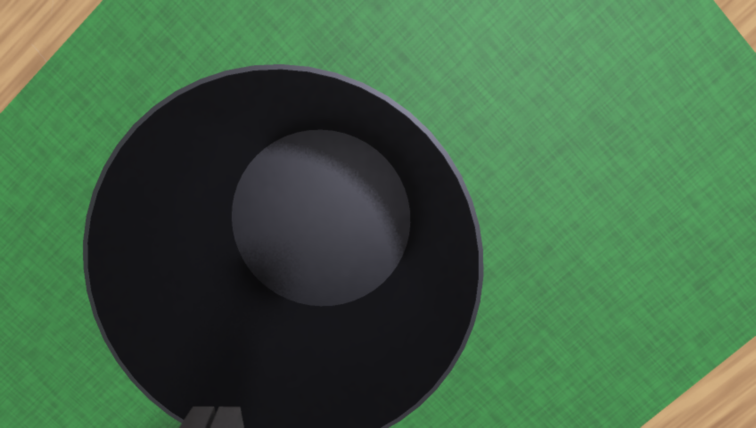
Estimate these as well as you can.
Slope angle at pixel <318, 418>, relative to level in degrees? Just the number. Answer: 83
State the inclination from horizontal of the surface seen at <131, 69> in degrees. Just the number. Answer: 0
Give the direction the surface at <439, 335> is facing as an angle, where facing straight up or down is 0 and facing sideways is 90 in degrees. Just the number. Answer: 83
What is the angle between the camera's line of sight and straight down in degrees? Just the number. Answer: 9
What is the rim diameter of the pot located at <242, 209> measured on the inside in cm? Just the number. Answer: 14.9
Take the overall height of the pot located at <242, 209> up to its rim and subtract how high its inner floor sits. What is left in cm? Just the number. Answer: 11.4
